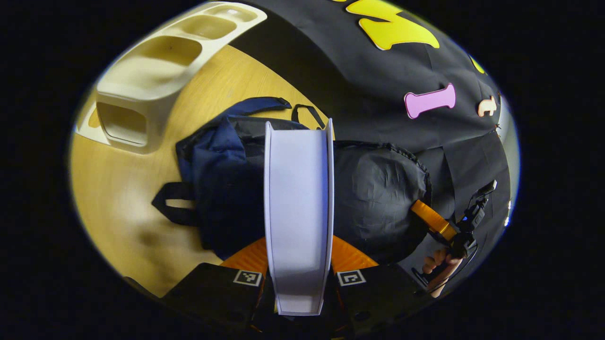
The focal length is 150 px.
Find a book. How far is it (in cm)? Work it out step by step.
Position in the image: (298, 208)
Endpoints: (264, 217), (333, 217)
Size in the image = 333 - 264 = 69 px
Actual size ≈ 4.5 cm
Depth = focal length * actual size / size in the image = 150 * 4.5 / 69 = 9.8 cm
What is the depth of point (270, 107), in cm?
29.2
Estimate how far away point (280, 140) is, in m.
0.10
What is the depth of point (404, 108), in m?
0.41
